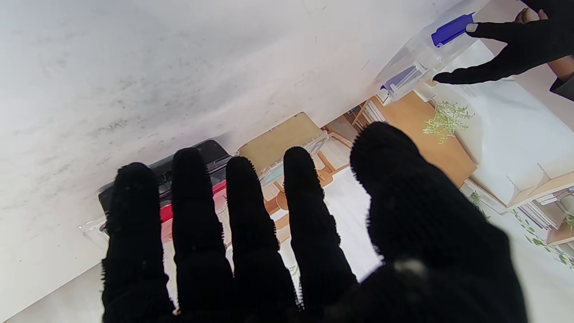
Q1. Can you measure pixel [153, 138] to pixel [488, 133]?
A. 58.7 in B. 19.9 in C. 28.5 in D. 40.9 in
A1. D

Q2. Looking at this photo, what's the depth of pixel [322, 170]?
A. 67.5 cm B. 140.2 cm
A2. A

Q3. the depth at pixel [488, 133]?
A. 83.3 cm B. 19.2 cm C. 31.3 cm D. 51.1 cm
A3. A

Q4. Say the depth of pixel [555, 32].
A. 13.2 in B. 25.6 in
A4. A

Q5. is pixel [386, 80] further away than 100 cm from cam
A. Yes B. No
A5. B

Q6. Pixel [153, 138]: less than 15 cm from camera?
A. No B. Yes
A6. A

